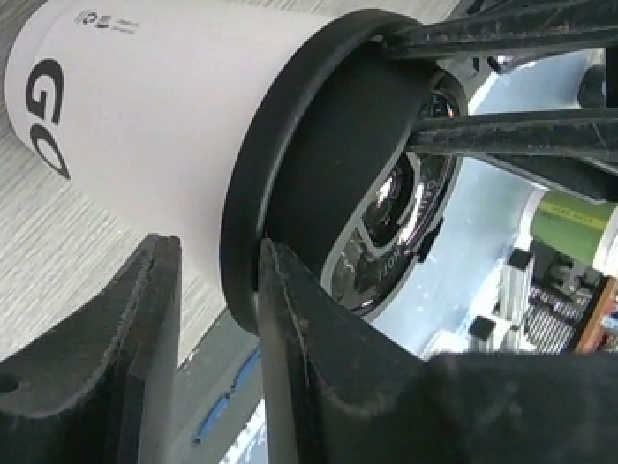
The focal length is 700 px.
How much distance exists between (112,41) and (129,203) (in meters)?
0.043

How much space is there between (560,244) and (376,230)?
30.39 inches

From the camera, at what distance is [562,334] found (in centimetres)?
263.6

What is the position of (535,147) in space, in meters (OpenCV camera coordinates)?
(0.047, -0.018, 0.150)

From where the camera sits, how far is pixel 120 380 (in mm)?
75

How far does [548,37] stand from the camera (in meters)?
0.146

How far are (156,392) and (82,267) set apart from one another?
0.191 meters

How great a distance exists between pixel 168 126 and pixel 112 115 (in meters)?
0.020

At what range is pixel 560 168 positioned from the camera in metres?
0.190

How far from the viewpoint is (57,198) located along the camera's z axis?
0.243 meters

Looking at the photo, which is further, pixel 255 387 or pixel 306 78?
pixel 255 387

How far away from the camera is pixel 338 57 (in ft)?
0.485

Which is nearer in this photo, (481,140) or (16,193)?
(481,140)

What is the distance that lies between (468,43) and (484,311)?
2.688 feet

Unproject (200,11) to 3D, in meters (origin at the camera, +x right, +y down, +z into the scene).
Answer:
(-0.028, -0.057, 0.173)

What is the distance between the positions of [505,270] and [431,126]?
820mm

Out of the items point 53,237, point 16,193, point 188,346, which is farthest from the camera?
point 188,346

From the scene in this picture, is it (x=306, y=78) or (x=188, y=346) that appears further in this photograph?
(x=188, y=346)

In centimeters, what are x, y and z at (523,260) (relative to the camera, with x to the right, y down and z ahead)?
(27.5, 3.4, 94.0)

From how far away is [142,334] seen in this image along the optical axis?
0.090 metres

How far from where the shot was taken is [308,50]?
148mm

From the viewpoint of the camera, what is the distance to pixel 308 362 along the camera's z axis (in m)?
0.082

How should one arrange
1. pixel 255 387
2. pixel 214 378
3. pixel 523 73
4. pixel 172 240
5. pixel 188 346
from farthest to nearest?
pixel 523 73 → pixel 255 387 → pixel 214 378 → pixel 188 346 → pixel 172 240
